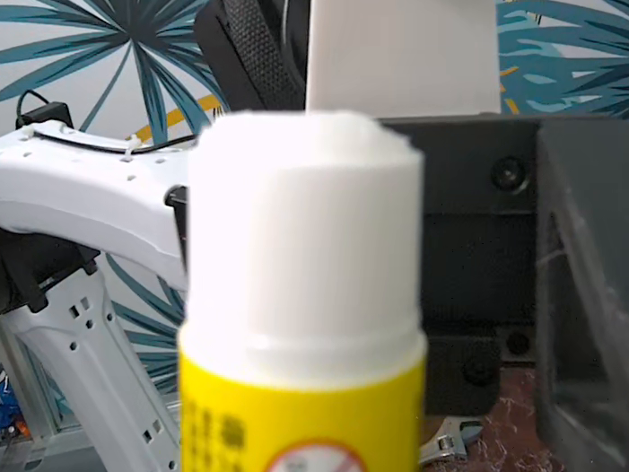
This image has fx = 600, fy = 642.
[request] Which is at less depth: the glue stick at (303,436) or the point at (467,206)?
[reply] glue stick at (303,436)
[request] Is the distance from the camera to the point at (478,193) greater than the distance to the point at (255,40)?
[reply] No.
[request] Judging from the image, how far is the glue stick at (303,436) from the point at (622,93) (inches)? A rough figure will do.
[reply] 31
[request] From the camera, how far is the point at (622,93) (inches)? A rough figure will do.
[reply] 29
[request] How far is the point at (530,47) from me, looking through this camera (inches)? A rough figure will do.
[reply] 27
[request] what depth is the point at (100,303) at
Answer in inches. A rough figure will do.
[reply] 18
[request] Please estimate how far the point at (133,176) lies from the point at (255,40). Answer in inches. A rough figure will do.
[reply] 5
